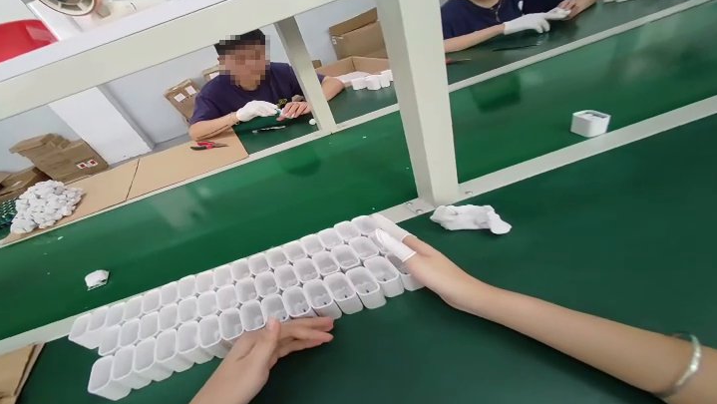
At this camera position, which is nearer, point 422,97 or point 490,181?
point 422,97

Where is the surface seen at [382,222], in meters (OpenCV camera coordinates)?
(0.028, 0.034, 0.468)

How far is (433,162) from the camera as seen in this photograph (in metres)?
0.47

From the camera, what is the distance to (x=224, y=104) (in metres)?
1.03

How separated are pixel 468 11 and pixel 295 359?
164.7 cm

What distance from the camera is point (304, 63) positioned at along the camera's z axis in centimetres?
67.6

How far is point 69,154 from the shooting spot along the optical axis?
2.77m

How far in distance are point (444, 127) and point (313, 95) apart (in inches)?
17.73

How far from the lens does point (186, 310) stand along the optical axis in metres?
0.40

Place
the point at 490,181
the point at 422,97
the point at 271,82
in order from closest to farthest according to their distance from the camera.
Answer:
the point at 422,97 → the point at 490,181 → the point at 271,82

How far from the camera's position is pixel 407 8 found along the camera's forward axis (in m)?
0.30

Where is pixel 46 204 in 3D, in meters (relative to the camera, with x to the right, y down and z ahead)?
(-0.902, 0.030, 0.727)

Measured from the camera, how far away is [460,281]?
371 mm

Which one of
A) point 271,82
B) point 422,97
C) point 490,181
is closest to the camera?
point 422,97

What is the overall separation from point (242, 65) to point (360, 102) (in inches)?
19.71

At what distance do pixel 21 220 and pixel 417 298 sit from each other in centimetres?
103.4

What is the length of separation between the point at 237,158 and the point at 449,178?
22.66 inches

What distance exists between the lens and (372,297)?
0.41m

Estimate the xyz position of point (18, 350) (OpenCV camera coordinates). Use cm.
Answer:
(-50.4, 30.8, 39.6)

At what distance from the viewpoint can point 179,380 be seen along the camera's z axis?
1.250 feet

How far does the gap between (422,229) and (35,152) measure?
4.30 metres
